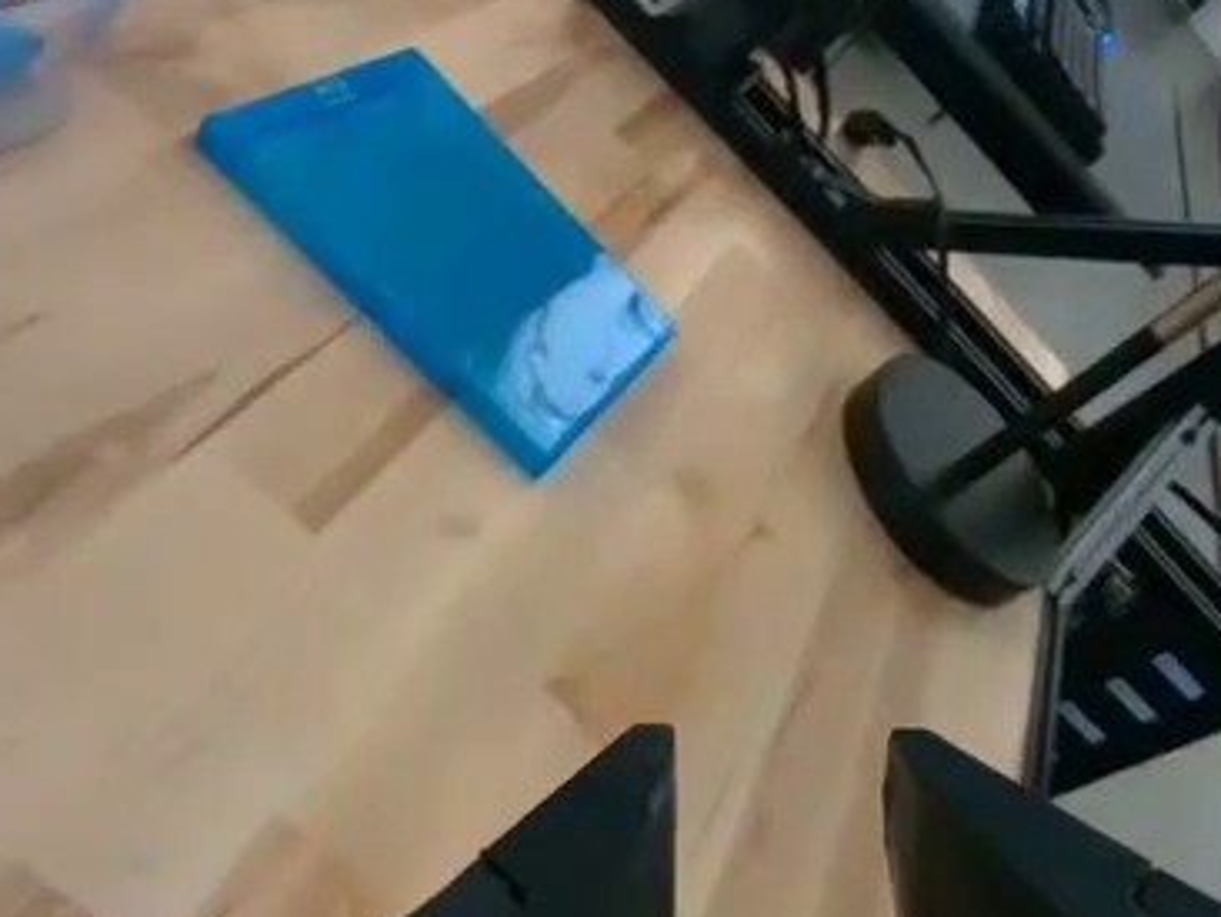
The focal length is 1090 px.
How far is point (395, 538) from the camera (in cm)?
37.2
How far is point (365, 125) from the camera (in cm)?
45.6
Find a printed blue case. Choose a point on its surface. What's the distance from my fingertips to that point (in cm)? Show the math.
Where the fingertips would meet: at (791, 779), depth ≈ 11.0 cm
Printed blue case: at (358, 155), depth ≈ 44.3 cm
Forward = object depth − fingertip depth = 44.3 − 11.0 = 33.3 cm
Right of the fingertips ≈ -14.7 cm
Down from the fingertips ≈ -19.9 cm
Distance = √(forward² + right² + down²) = √(33.3² + (-14.7)² + (-19.9)²) = 41.5 cm
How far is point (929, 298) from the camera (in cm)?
75.5
